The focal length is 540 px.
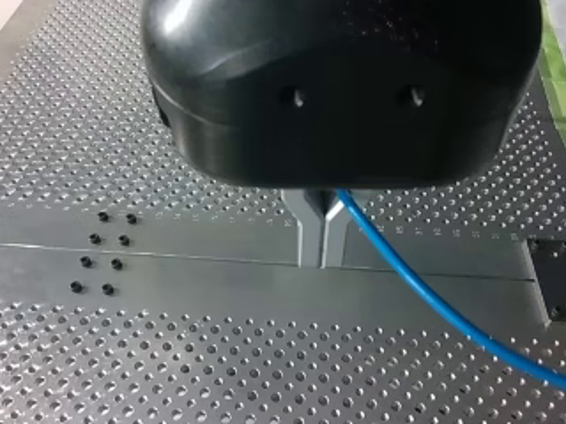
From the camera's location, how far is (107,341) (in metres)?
0.48

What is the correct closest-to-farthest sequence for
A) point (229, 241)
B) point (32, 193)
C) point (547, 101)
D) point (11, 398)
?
point (11, 398) → point (229, 241) → point (32, 193) → point (547, 101)

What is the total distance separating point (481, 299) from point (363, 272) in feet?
0.38

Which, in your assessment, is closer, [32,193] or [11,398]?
[11,398]

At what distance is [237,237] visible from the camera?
561 millimetres

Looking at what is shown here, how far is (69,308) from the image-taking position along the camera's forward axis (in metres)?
0.50

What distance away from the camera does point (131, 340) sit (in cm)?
47.8

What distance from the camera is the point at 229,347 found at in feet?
1.56

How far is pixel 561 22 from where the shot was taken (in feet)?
2.88

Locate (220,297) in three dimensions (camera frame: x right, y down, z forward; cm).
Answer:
(-6.0, 8.2, 51.1)

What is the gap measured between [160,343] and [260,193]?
20.7 centimetres

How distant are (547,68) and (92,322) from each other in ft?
2.29

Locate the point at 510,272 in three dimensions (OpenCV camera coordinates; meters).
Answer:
(0.228, 0.061, 0.539)

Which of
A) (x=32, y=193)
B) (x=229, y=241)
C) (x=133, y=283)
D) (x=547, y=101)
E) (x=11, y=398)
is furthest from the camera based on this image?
(x=547, y=101)

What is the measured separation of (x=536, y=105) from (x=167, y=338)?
0.57 meters

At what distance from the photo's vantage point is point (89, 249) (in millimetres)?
545

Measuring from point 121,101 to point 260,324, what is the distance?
0.38 meters

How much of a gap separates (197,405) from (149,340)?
3.03 inches

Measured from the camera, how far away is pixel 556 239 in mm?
569

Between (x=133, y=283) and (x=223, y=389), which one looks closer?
(x=223, y=389)

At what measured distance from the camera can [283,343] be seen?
1.573 feet

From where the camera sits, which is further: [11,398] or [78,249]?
[78,249]

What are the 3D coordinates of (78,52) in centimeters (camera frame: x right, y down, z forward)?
(-29.3, -23.0, 78.2)
